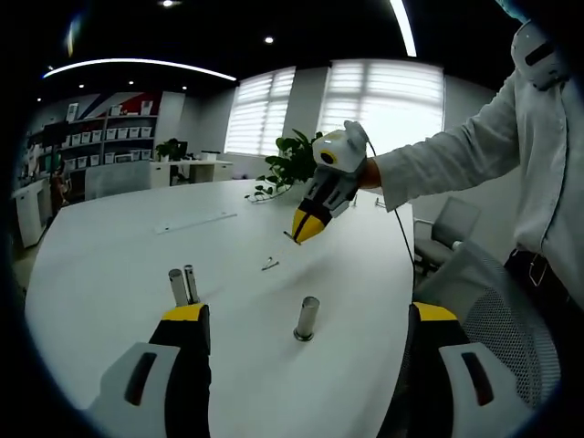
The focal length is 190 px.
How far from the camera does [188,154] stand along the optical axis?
10.586 feet

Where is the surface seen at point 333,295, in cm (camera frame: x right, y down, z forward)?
(5.0, 12.9, 32.1)

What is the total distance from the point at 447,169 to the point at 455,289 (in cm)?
21.2

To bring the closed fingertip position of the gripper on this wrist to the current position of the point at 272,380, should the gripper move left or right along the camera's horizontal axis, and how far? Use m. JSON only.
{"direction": "left", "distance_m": 0.039}

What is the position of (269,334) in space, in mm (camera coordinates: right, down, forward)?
(-47, 147, 218)

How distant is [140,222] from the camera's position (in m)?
0.424

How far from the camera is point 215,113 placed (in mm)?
3913

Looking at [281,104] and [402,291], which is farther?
[281,104]

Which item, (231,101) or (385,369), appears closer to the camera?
(385,369)

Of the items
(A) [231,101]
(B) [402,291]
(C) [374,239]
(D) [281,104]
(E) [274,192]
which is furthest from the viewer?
(A) [231,101]

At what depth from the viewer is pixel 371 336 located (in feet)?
0.762

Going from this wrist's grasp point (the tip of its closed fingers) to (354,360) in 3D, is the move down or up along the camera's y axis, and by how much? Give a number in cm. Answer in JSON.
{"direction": "down", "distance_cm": 11.7}

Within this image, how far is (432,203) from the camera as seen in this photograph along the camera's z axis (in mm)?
1964

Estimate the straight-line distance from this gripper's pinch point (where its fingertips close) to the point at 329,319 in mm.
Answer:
173

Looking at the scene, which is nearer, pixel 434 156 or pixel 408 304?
pixel 434 156

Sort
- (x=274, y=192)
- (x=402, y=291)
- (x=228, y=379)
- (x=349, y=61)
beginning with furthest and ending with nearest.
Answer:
(x=349, y=61), (x=274, y=192), (x=402, y=291), (x=228, y=379)

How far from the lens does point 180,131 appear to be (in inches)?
155.25

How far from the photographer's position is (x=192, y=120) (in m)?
4.145

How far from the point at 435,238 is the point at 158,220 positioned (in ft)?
6.869

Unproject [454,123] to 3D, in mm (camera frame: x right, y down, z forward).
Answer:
(1841, -1213, 1599)

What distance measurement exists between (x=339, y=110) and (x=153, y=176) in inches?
110.20

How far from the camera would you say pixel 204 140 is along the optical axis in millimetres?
4226

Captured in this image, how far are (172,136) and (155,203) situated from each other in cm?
481.3

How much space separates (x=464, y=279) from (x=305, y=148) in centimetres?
85.1

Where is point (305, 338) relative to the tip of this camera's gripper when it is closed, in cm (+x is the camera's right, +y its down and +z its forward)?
(-0.4, 9.5, 10.3)

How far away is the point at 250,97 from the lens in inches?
130.85

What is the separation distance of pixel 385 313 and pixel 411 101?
2.641m
